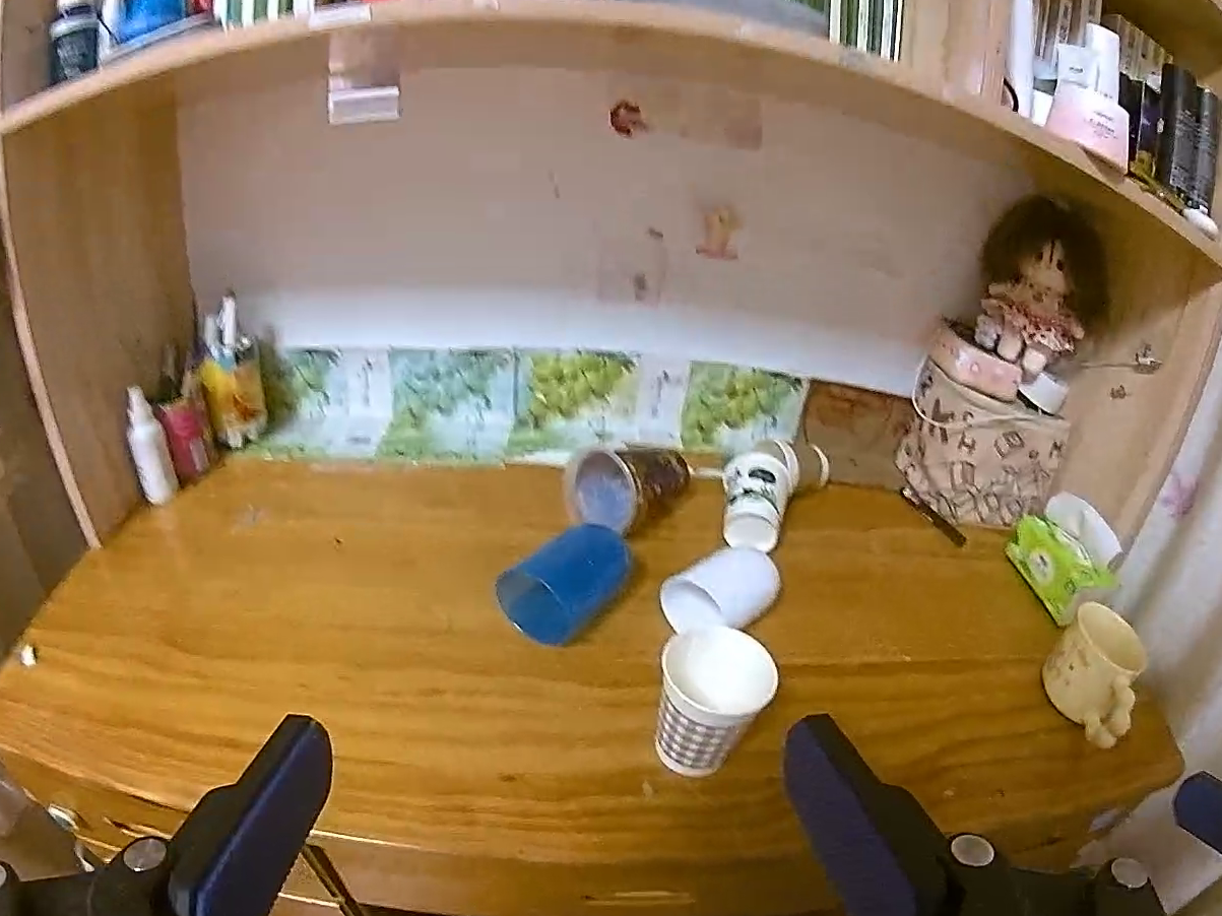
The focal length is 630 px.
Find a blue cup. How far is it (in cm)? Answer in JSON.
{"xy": [569, 581], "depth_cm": 46.5}
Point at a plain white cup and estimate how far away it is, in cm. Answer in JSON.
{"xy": [727, 590], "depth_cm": 46.8}
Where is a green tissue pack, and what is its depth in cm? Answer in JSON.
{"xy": [1043, 553], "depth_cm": 54.1}
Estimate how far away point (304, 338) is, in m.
0.706
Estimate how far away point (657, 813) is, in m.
0.371
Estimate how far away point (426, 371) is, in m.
0.733
